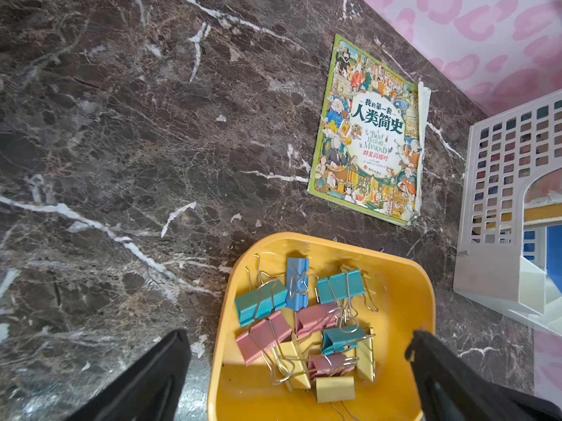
After mirroring the image left-to-right, which would appear higher, the picture book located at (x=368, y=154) or the teal binder clip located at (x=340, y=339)?

the picture book

Sliding the picture book straight sideways out of the frame, which way is the longer trip, right or left?

left

Suppose you stand behind the camera facing the same way. Which shoulder, right or left, is the picture book farther from?

left

